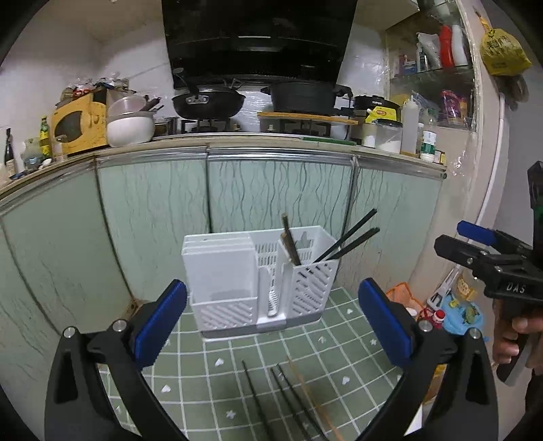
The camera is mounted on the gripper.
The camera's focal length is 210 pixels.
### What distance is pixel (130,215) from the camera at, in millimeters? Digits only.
631

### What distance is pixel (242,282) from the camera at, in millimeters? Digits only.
307

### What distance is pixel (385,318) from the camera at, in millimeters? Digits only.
75

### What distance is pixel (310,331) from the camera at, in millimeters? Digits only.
367

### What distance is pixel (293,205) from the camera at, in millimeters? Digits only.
650

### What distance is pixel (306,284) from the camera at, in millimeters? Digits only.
325

